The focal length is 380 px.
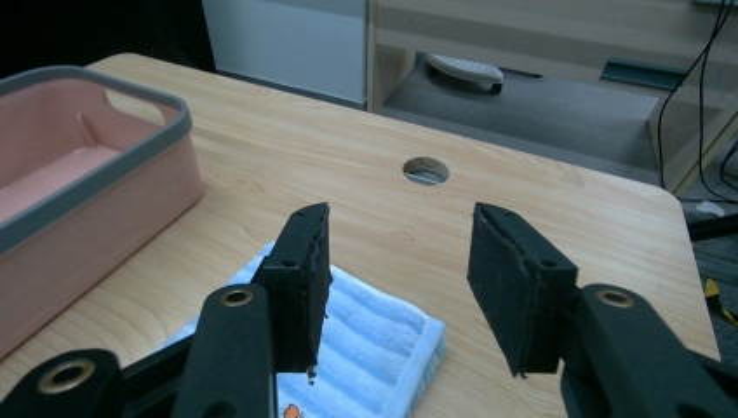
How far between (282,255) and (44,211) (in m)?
0.23

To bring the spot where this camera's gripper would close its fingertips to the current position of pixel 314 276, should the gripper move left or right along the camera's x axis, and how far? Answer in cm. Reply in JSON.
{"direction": "left", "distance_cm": 2.0}

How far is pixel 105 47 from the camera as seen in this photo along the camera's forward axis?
53.54 inches

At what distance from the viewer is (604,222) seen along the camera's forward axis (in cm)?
35.6

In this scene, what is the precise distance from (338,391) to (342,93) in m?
1.48

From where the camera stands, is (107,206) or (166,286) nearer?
(107,206)

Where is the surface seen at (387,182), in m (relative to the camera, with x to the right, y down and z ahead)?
(0.020, -0.027, 0.389)

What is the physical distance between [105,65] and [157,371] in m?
0.69

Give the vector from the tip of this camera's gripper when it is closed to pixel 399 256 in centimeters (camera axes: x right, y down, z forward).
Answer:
(1.7, 3.4, 20.5)

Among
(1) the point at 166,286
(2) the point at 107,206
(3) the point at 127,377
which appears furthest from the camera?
(1) the point at 166,286

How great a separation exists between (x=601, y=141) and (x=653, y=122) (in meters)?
0.28

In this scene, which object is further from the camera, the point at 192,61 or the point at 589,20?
the point at 192,61

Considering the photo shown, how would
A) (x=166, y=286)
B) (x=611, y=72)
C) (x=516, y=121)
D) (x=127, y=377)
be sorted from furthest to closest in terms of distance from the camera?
(x=516, y=121), (x=611, y=72), (x=166, y=286), (x=127, y=377)

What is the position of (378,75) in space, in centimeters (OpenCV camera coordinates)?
(4.2, -54.2, 154.3)

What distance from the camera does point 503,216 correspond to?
3.61 inches

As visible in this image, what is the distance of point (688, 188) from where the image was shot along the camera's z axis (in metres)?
1.29

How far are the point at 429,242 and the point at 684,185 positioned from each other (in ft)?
4.55

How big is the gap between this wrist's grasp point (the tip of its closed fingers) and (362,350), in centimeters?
15.7

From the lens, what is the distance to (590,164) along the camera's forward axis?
142.8cm

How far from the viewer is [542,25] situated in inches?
45.93

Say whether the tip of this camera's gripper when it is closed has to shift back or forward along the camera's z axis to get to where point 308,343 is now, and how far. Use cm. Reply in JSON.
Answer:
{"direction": "back", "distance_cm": 3.7}

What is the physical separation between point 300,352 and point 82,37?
1691 mm

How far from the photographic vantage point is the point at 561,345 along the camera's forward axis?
0.07 meters

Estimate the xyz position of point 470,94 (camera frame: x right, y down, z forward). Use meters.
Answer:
(0.487, -0.539, 1.793)

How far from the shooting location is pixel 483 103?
1.74 metres

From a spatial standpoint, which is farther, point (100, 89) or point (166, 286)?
point (100, 89)

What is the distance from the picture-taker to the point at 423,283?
0.980 ft
